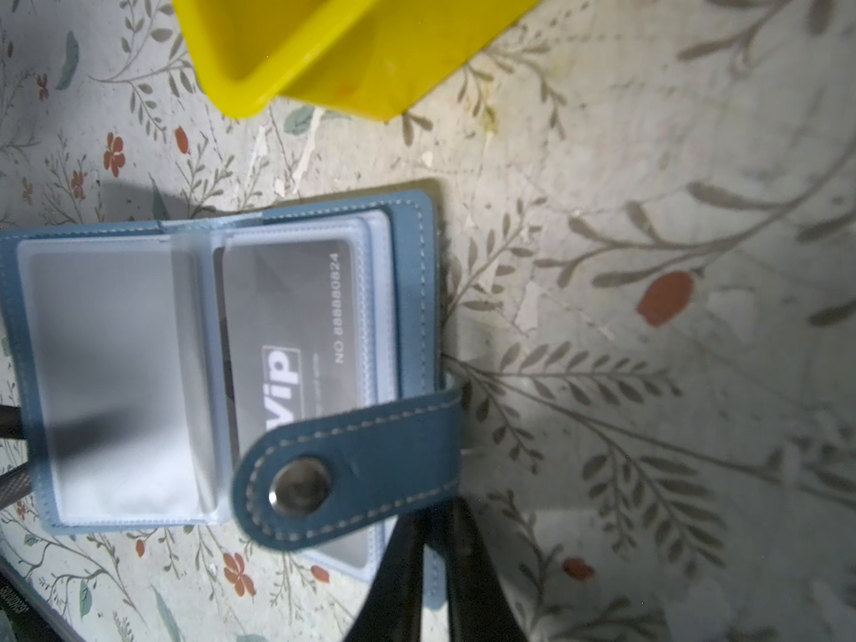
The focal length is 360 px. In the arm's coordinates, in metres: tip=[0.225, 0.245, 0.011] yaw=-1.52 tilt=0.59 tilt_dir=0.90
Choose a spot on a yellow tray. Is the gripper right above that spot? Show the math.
Yellow tray: pixel (241, 38)
Spot straight below the gripper: (440, 520)
Error right in the picture ≈ -0.021 m
Error up in the picture ≈ 0.098 m
Picture right, in the arm's axes = (cos(yaw), sin(yaw)) = (cos(-1.52), sin(-1.52)) = (0.051, -0.999)
Picture up, in the arm's axes = (-sin(yaw), cos(yaw)) = (0.999, 0.051)
Move = error right × picture right + error up × picture up = -0.021 × (0.051, -0.999) + 0.098 × (0.999, 0.051) = (0.097, 0.026) m
New position = tip + move = (0.225, 0.245) + (0.097, 0.026) = (0.322, 0.271) m
Distance to move = √(0.097² + 0.026²) = 0.100 m
Lined up (within 0.02 m)? 0.100 ≥ 0.02, so no
